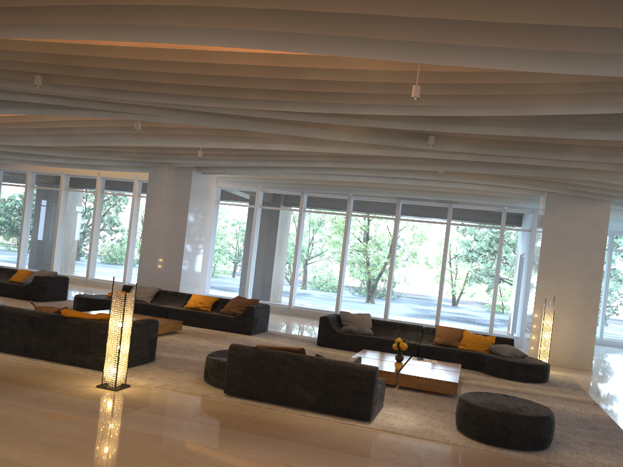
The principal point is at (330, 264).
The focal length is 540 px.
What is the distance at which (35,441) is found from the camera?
4.10m

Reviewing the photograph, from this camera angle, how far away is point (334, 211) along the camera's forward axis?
1531cm

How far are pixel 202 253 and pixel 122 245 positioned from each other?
413 cm

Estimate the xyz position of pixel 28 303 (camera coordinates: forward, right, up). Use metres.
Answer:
(11.48, -6.41, -0.83)

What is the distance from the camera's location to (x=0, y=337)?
678 centimetres

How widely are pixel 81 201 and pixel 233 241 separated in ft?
18.3

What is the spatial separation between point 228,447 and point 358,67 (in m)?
4.27

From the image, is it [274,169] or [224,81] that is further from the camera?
[274,169]

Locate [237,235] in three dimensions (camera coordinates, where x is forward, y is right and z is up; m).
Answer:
(16.08, -2.76, 0.88)

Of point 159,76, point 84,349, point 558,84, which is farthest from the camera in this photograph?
point 159,76

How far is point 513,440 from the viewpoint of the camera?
5139 millimetres

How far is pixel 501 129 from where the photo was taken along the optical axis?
275 inches

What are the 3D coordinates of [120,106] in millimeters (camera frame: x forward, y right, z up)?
(8059, -3128, 2360)

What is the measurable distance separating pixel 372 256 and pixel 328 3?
10.8 meters

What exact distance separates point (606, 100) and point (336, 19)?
9.85ft

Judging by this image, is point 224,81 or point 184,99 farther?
point 184,99

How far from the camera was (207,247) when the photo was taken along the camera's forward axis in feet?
48.2

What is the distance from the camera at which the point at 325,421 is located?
5.49 metres

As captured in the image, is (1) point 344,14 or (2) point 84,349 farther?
(2) point 84,349

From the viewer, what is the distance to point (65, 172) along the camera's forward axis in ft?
57.4

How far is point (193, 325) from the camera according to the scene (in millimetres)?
10832

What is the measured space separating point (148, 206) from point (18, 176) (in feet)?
24.5

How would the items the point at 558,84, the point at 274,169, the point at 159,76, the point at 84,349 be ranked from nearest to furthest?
the point at 558,84 < the point at 84,349 < the point at 159,76 < the point at 274,169
